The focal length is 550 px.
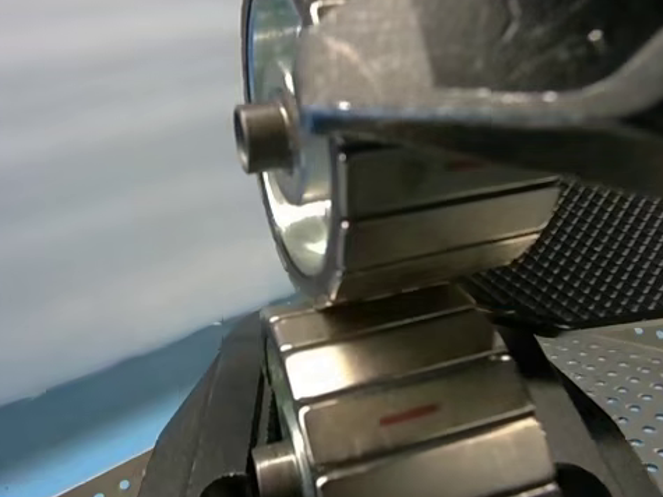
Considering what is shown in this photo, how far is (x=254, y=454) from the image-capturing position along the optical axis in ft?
0.211

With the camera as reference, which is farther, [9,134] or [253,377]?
[9,134]

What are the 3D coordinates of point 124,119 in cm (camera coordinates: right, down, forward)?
(-19.0, -11.9, 49.7)

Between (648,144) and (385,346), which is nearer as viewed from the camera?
(648,144)

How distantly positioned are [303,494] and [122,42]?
504mm

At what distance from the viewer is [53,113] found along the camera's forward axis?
466mm

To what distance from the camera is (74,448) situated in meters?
0.405

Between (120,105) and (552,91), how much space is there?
0.509m

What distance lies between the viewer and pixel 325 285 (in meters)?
0.069

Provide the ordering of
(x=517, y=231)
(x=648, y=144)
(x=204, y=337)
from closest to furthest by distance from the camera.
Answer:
(x=648, y=144)
(x=517, y=231)
(x=204, y=337)

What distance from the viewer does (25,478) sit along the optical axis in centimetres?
38.4

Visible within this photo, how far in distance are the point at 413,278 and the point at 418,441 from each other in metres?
0.019

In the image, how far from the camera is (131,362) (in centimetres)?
51.7

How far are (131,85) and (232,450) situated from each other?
494 millimetres

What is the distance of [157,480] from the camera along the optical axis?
6.4 centimetres

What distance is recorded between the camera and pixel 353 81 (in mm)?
47

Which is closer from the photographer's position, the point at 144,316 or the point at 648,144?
the point at 648,144

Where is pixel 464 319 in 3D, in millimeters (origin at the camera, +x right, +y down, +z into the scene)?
(17, 9, 71)

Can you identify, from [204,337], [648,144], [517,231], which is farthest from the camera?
[204,337]

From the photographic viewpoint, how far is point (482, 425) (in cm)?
6.3

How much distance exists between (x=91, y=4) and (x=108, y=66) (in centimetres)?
5.2

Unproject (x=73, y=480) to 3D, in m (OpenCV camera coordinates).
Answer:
(-0.180, 0.162, 0.375)

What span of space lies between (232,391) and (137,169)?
0.481 metres
